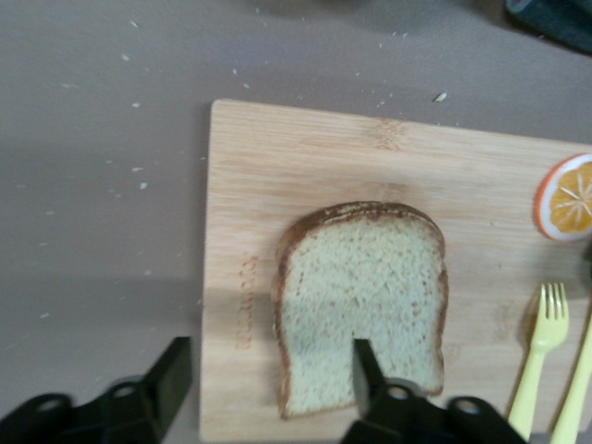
To get the orange slice located at (569, 194) out of the picture by the shortest sideways route, do I slide it left or right?
right
To get the orange slice located at (569, 194) out of the picture by the longest sideways route, do I slide it left or right?
left
If the gripper ignored the item closer to the image's bottom edge, which of the yellow fork located at (545, 343) or the orange slice located at (569, 194) would it pick?
the orange slice
If the photo is rotated 90 degrees clockwise, which ends up farther left: the yellow fork located at (545, 343) or the orange slice located at (569, 194)?
the yellow fork
To put the yellow fork located at (545, 343) dead centre, is aiming the camera a bit more to the right the correct fix?
yes
